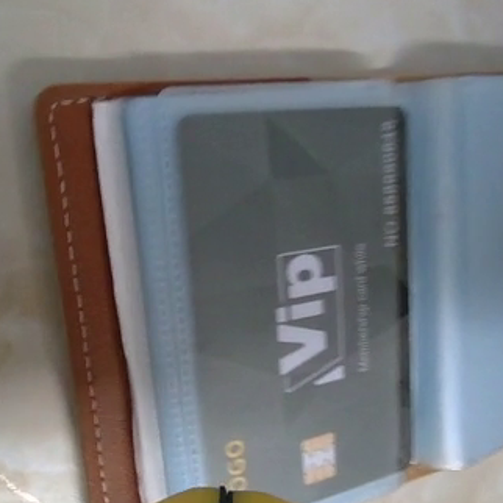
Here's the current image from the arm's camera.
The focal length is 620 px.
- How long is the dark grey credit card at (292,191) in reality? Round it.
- Tip to tip, the dark grey credit card at (292,191) measures about 8 cm.
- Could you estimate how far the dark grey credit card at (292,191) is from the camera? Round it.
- The camera is separated from the dark grey credit card at (292,191) by 12 cm.
